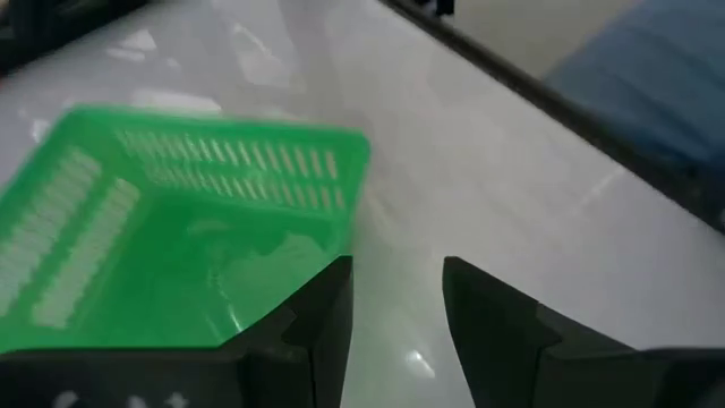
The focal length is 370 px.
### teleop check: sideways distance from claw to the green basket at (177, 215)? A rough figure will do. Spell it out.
left: one hundred sixteen millimetres

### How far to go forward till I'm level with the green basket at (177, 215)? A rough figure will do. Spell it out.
ninety-four millimetres

